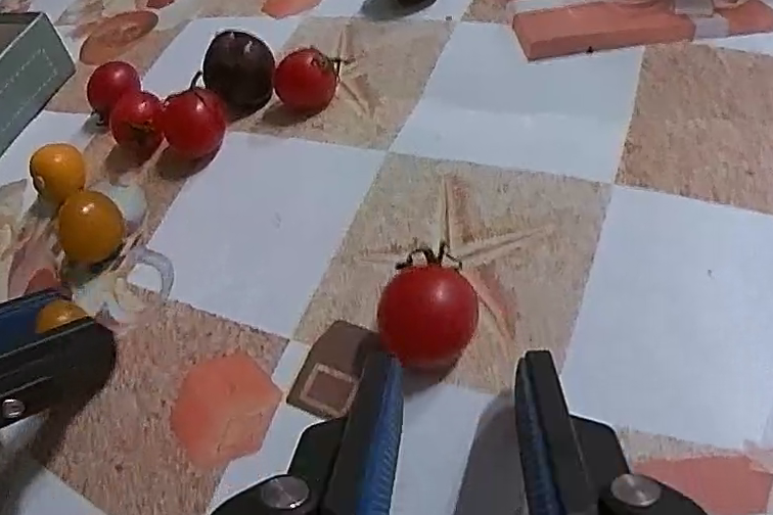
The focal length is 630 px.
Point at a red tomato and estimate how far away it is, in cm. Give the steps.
Location: (308, 78)
Edges: (305, 49), (305, 112)
Apparent span = 112 - 49 = 63 px
Real span ≈ 2.0 cm
Distance from the camera = focal length × real span / apparent span = 630 × 2.0 / 63 = 20.0 cm
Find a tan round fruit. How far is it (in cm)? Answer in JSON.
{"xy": [87, 221], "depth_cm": 16.9}
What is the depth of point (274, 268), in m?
0.163
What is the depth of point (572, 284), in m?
0.143
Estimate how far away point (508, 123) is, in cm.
17.8
